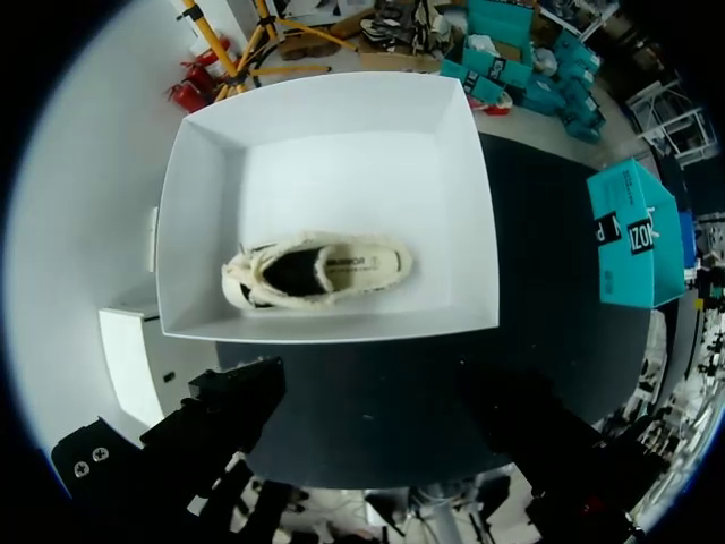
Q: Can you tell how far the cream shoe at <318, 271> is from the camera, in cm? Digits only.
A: 25.7
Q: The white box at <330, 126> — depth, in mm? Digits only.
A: 314
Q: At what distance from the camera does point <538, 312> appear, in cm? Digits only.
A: 34.5
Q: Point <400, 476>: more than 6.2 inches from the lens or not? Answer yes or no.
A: yes
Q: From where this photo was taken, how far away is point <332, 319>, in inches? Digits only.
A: 12.4
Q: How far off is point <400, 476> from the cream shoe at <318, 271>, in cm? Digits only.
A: 42.0
